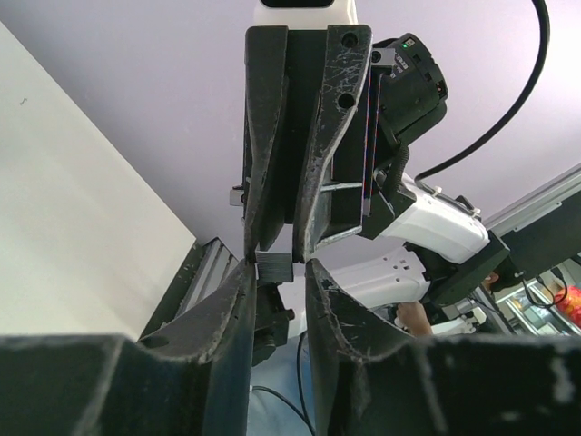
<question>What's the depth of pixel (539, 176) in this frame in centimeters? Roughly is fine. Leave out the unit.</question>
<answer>73</answer>
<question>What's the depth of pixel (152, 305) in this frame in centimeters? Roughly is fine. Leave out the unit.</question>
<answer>51</answer>
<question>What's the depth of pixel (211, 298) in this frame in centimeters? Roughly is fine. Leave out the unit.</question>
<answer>10</answer>
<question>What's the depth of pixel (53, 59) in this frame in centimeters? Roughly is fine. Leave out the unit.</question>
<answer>66</answer>
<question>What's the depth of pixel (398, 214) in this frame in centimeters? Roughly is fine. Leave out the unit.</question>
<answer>37</answer>
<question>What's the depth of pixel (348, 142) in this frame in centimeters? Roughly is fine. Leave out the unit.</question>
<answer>20</answer>
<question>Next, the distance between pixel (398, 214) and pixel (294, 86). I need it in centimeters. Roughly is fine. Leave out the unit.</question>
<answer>22</answer>
